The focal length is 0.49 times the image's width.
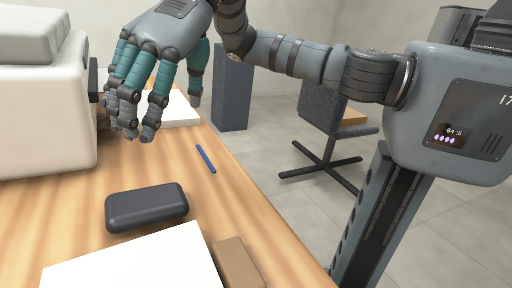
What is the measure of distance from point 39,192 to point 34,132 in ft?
0.378

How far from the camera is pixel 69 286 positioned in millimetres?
347

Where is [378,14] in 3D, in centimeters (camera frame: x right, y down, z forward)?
(150.6, -159.2, 319.7)

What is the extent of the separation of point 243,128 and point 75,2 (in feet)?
6.288

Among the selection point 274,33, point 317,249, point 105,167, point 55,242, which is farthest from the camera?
point 317,249

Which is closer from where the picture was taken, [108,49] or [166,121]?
[166,121]

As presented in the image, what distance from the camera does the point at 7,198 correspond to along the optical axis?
0.476m

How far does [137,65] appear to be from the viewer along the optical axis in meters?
0.248

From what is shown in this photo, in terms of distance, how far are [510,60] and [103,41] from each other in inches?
120.61

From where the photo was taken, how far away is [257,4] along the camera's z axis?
3.152 meters

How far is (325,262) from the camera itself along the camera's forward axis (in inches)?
54.49

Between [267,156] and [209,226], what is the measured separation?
1.821 meters

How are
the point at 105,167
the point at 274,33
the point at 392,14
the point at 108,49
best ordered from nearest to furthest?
the point at 274,33, the point at 105,167, the point at 108,49, the point at 392,14

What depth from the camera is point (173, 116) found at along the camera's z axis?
818 mm

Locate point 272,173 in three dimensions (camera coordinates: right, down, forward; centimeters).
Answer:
(13.1, 23.4, 206.4)

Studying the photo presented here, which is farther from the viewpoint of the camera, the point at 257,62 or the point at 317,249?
the point at 317,249

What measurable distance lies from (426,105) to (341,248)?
1.969ft

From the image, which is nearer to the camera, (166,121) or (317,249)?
(166,121)

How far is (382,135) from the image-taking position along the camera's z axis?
305.4cm

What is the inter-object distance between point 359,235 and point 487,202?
6.636 ft

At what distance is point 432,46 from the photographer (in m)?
0.422

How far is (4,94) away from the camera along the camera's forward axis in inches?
17.41

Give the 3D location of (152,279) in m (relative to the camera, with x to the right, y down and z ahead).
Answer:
(-0.143, 0.188, 0.360)
